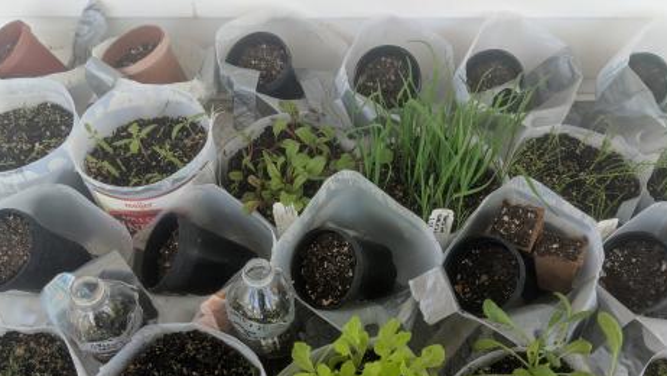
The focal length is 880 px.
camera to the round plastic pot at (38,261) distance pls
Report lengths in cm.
88.7
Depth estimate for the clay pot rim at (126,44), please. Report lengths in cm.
105.1
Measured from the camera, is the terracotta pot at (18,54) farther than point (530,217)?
yep
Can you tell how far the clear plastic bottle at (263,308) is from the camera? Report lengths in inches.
32.5
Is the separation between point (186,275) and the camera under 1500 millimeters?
yep
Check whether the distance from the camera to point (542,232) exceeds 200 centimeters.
nope
